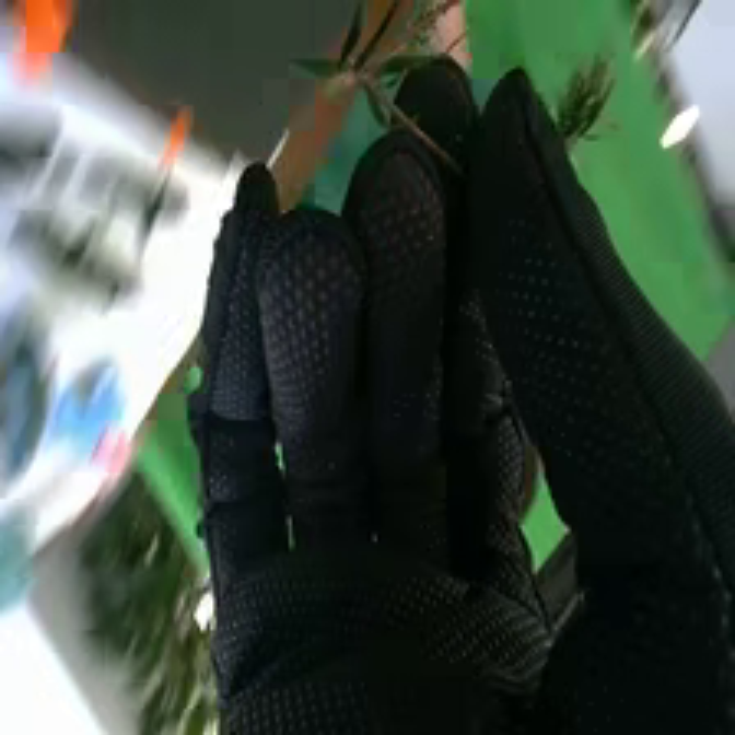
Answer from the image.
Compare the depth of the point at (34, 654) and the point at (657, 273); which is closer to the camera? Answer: the point at (657, 273)
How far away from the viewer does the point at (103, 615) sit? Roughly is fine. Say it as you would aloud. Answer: two hundred sixty-six centimetres
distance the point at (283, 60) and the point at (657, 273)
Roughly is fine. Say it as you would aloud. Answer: one hundred fifty-eight centimetres
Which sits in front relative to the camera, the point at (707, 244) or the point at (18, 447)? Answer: the point at (18, 447)
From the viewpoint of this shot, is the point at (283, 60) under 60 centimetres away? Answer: yep
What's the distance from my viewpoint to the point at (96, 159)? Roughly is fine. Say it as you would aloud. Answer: seventeen centimetres
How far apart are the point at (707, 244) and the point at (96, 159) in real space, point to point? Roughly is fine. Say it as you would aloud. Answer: one hundred eighty-three centimetres
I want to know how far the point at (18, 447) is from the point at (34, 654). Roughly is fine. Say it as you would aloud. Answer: three hundred twenty-four centimetres
